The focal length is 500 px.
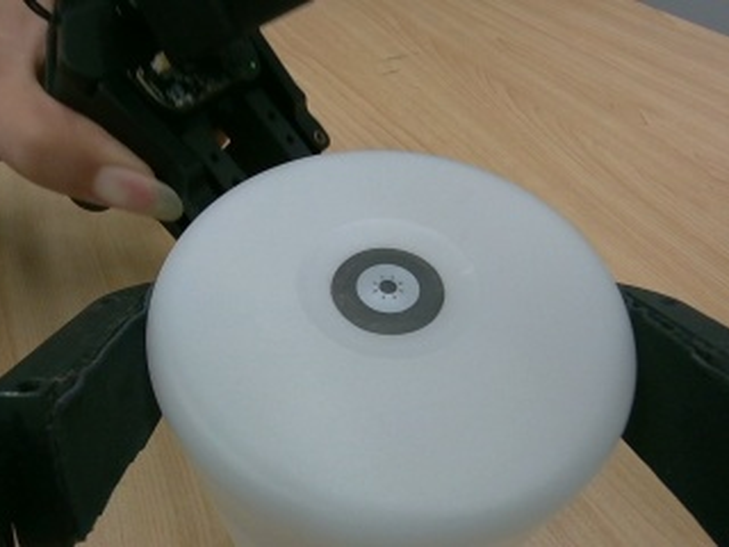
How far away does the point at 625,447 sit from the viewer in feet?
0.638

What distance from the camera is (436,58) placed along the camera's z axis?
41.1 cm

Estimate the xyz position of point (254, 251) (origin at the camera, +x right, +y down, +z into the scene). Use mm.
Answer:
(-18, -4, 81)

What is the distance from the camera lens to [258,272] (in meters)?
0.078

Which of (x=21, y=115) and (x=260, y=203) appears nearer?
(x=260, y=203)

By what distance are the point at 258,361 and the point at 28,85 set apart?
124 millimetres

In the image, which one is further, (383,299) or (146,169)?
(146,169)

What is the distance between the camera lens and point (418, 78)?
0.387m

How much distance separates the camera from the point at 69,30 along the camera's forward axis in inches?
4.99

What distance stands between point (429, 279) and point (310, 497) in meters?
0.037

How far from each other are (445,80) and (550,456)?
1.205 ft

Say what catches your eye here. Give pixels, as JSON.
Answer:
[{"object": "grey ring", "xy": [386, 292]}]

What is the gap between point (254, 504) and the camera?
0.062 metres

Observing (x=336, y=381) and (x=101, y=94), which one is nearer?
(x=336, y=381)

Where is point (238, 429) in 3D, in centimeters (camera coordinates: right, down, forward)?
(-1.6, 2.0, 6.3)

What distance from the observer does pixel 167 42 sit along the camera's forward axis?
0.132 meters

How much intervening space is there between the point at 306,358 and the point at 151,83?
0.109 m

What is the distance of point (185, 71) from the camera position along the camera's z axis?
0.480 ft
